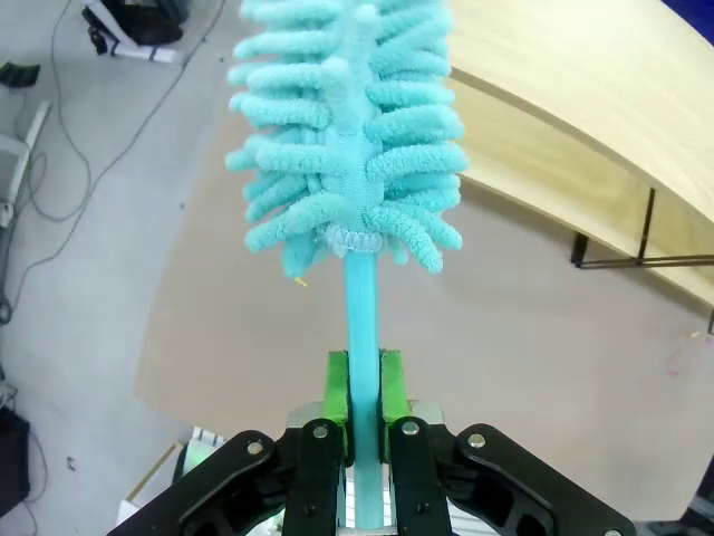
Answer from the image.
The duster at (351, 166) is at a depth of 10cm.
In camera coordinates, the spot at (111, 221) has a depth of 140cm.
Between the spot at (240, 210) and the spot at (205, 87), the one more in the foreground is the spot at (240, 210).
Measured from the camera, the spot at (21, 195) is 138cm away.
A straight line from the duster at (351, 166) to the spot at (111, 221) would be 164cm long.
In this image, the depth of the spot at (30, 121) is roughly 138cm.
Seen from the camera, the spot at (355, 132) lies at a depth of 10cm.
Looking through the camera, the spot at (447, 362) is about 57cm away.
